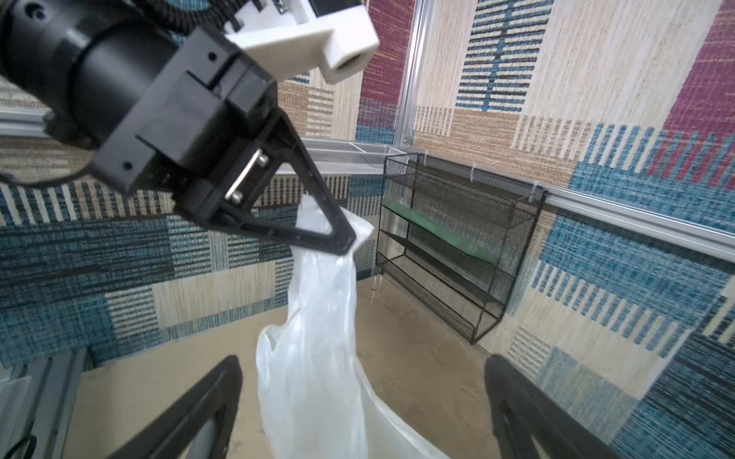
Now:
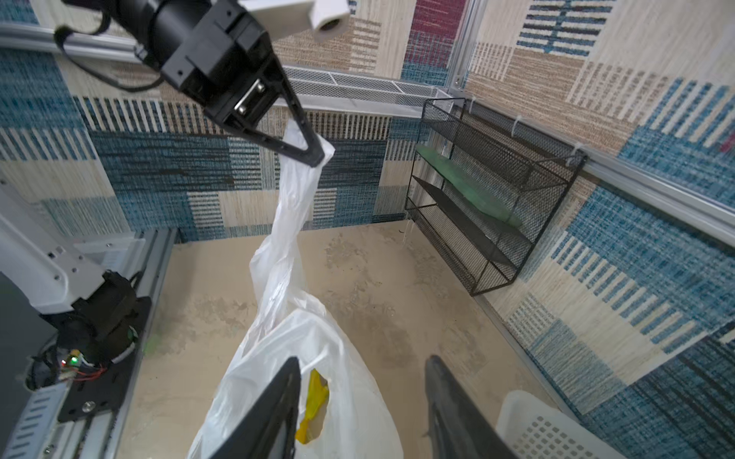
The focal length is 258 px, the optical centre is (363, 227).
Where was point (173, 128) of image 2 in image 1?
[89, 214]
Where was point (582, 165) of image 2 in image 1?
[543, 199]
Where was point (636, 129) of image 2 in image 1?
[577, 164]
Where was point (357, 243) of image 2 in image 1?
hidden
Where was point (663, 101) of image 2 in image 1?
[593, 141]
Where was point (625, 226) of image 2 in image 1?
[591, 247]
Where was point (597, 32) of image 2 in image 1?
[524, 93]
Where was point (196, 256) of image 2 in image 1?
[118, 380]
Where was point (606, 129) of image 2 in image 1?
[552, 167]
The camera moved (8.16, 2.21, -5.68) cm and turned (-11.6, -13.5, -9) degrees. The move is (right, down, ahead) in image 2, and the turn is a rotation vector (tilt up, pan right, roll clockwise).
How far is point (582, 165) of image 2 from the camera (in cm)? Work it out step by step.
In image 1: (543, 199)
Lens distortion: small
Without the rotation = (543, 199) rotated by (11.6, 13.5, 9) degrees = (671, 174)
Shift in x = 671 - 582 = 89 px
Pixels from centre = 671 - 363 = 308 px
Depth = (focal length · move right - pixels from centre · move ahead) / shift = (258 · 8.16 - 308 · (-5.68)) / 89 = (2105.28 - (-1749.44)) / 89 = 3854.72 / 89 = 43.3 cm
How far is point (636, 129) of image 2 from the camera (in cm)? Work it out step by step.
In image 1: (577, 164)
Lens distortion: small
Without the rotation = (577, 164) rotated by (11.6, 13.5, 9) degrees = (748, 131)
Shift in x = 748 - 636 = 112 px
Pixels from centre = 748 - 363 = 385 px
Depth = (focal length · move right - pixels from centre · move ahead) / shift = (258 · 8.16 - 385 · (-5.68)) / 112 = (2105.28 - (-2186.8)) / 112 = 4292.08 / 112 = 38.3 cm
